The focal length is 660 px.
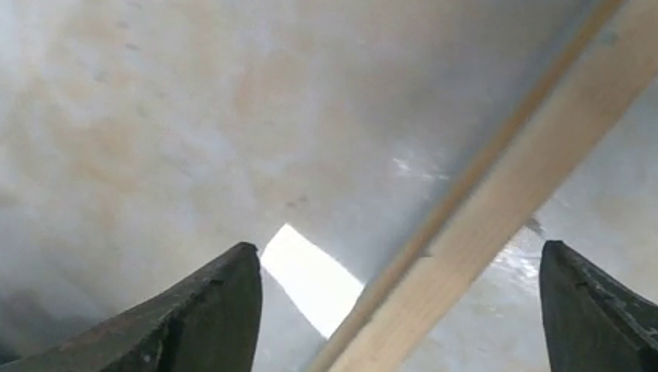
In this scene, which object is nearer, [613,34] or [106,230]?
[613,34]

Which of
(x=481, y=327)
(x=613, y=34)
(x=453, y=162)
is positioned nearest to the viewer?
(x=613, y=34)

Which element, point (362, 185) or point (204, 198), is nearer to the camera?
point (362, 185)

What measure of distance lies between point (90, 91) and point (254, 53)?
0.242 feet

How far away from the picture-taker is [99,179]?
263 mm

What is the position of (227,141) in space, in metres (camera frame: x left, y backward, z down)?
(0.033, -0.224, -0.015)

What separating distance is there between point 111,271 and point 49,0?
0.364 ft

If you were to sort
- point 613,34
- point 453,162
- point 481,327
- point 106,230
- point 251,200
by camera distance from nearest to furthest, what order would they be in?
point 613,34 < point 453,162 < point 481,327 < point 251,200 < point 106,230

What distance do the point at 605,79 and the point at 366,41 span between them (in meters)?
0.066

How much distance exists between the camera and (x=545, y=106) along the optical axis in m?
0.166

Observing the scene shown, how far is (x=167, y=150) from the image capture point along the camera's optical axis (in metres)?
0.239

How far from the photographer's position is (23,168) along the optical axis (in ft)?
0.920

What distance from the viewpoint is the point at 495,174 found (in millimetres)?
181

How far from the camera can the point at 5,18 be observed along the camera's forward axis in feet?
0.810

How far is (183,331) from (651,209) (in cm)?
12.6

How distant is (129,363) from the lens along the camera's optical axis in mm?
86

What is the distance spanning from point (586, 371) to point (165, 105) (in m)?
0.168

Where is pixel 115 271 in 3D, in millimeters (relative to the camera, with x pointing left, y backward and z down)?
(86, -284, 35)

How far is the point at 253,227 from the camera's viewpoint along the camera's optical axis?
0.236 metres

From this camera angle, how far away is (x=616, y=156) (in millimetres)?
164

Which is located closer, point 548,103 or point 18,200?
point 548,103

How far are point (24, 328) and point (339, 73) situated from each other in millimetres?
229

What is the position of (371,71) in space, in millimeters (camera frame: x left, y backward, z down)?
(-13, -188, -33)
